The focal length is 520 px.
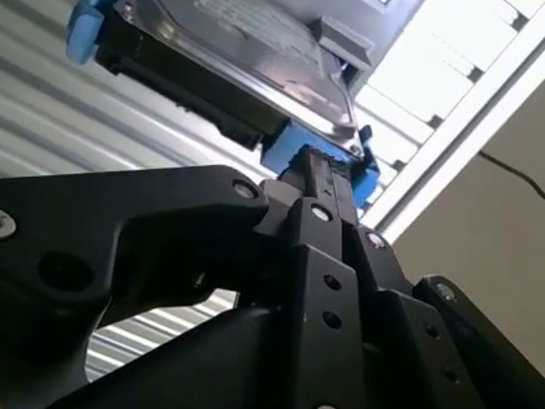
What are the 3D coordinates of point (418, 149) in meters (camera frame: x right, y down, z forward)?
(0.101, -0.038, 0.351)

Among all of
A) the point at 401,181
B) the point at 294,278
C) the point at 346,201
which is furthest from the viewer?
the point at 401,181

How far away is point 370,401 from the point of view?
0.080 m

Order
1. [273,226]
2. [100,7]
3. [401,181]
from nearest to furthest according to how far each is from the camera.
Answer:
[273,226] → [100,7] → [401,181]

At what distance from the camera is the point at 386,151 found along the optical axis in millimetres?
352

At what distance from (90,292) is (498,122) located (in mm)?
326

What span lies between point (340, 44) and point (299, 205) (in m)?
0.182

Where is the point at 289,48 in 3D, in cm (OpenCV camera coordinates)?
(0.8, -6.9, 22.7)

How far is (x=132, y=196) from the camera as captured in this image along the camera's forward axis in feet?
0.306

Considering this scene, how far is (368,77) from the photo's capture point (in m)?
0.315

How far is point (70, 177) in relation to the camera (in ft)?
0.296

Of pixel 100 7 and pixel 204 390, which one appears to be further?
pixel 100 7

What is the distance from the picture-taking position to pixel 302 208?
118 mm

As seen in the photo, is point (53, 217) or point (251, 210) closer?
point (53, 217)

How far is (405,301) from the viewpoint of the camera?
98mm

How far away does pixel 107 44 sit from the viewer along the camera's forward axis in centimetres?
16.5

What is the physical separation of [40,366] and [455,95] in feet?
1.024

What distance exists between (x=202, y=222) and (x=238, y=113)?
0.271 feet

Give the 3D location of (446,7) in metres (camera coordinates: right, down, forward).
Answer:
(0.104, -0.118, 0.298)

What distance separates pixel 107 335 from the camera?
461 millimetres

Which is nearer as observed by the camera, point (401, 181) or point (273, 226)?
point (273, 226)

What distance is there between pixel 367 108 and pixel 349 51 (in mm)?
63

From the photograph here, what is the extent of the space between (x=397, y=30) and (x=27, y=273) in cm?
27.6
